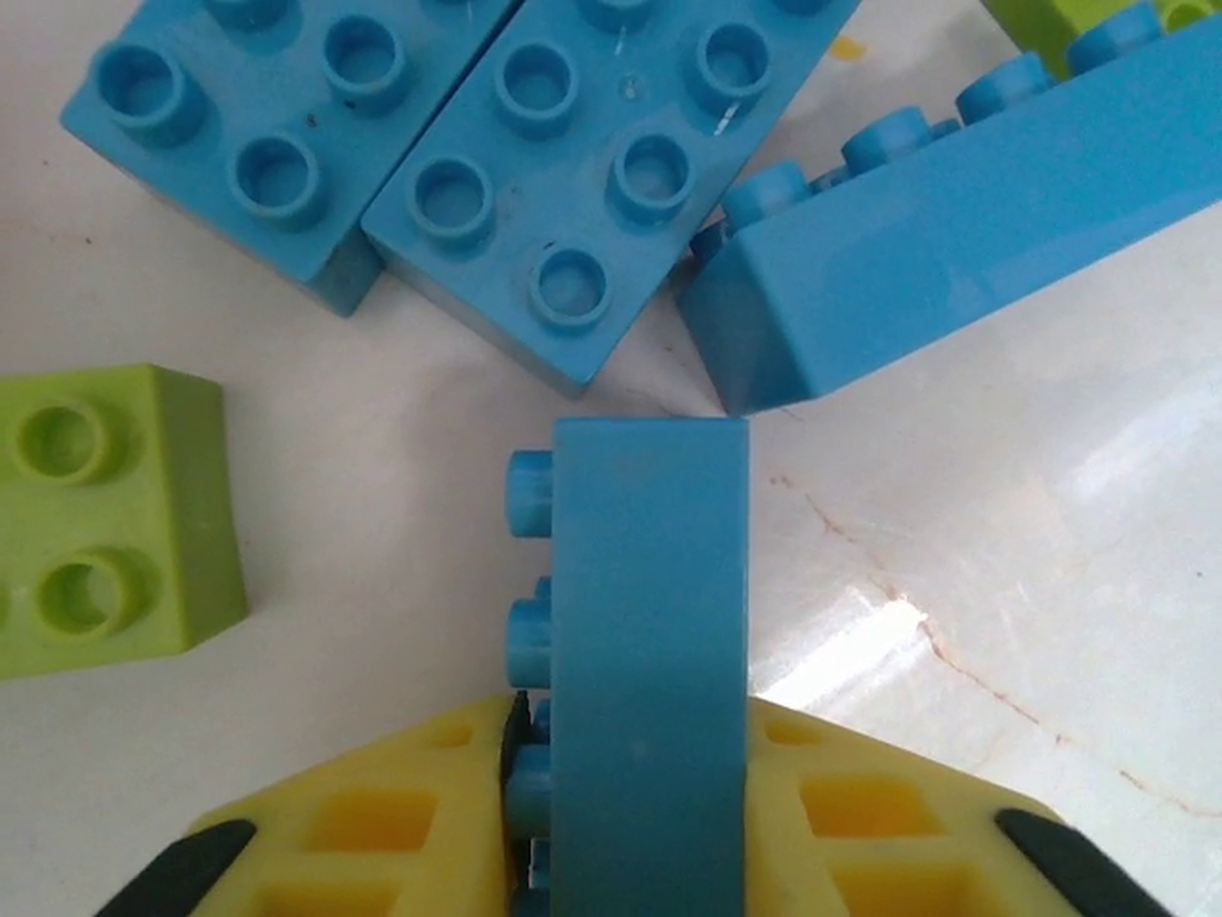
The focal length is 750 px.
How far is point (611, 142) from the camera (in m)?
0.09
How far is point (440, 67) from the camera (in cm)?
8.3
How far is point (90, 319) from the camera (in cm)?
9.6
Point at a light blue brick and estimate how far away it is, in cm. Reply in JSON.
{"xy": [652, 593], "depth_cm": 7.1}
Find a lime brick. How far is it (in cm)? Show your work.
Position in the image: (105, 516)
Edge pixels: (98, 370), (125, 659)
Span in the image = sqrt((125 - 98)^2 + (659 - 370)^2) = 290 px
Real span ≈ 3.1 cm
Distance from the camera = focal length * real span / span in the image = 750 * 3.1 / 290 = 8.0 cm
